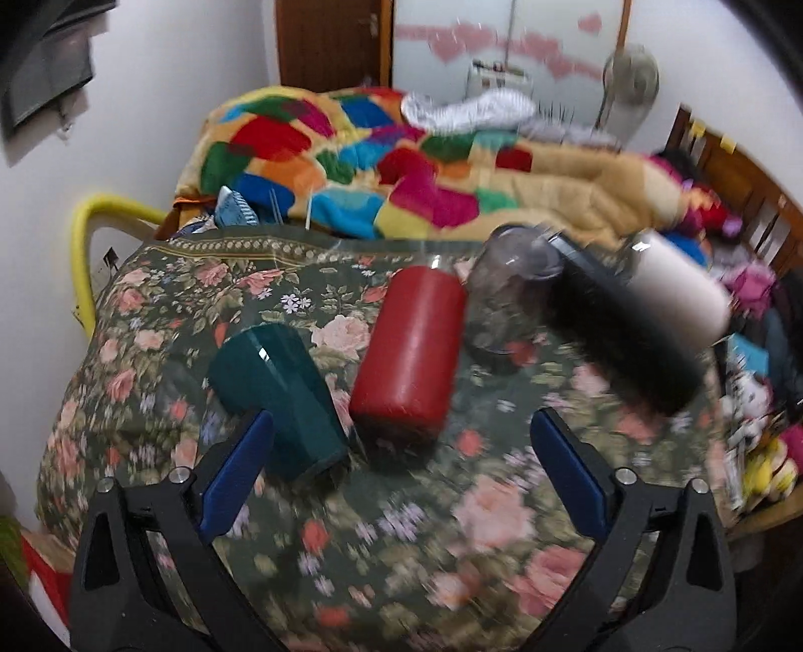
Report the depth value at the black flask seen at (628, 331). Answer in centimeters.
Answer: 19.8 cm
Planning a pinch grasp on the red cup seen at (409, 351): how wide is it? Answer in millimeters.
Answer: 57 mm
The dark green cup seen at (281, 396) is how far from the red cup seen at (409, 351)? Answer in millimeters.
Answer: 78 mm
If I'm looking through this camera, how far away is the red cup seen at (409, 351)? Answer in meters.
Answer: 0.181 m
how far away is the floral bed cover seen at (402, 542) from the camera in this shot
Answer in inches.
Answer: 6.4 in
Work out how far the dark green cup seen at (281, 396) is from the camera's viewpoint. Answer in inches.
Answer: 6.1 in
